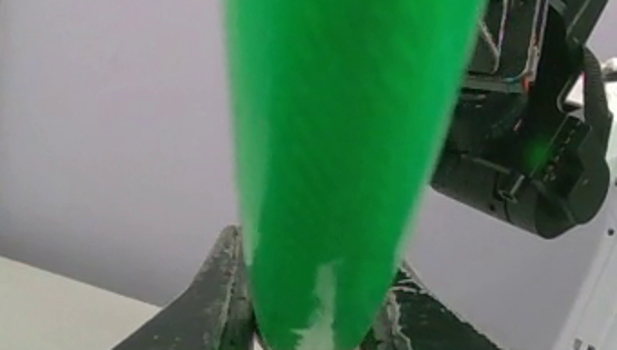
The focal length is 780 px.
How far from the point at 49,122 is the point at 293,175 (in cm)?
100.7

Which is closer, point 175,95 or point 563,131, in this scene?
point 563,131

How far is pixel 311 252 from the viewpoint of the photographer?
0.08 metres

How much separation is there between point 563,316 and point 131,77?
590 millimetres

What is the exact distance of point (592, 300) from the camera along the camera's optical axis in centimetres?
56.2

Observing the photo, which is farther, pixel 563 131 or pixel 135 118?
pixel 135 118

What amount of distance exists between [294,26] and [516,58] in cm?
21.2

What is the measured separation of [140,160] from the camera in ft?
3.27

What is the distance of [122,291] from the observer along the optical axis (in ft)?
3.43

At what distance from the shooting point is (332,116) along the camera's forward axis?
6.8cm

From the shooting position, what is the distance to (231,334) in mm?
96

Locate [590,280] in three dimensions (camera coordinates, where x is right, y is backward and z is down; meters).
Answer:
(0.207, -0.570, 0.077)

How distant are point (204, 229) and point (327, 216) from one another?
3.041 ft

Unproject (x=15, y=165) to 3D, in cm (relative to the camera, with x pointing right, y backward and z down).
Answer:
(-39.3, -104.9, -1.3)

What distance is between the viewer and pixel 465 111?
32.7 centimetres

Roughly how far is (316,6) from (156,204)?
0.96 meters

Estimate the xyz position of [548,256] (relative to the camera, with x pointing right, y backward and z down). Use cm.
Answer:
(27.0, -87.4, 9.1)

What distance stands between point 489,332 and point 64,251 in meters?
0.56

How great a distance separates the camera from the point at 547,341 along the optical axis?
0.90 meters

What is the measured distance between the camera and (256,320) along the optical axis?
0.10 m
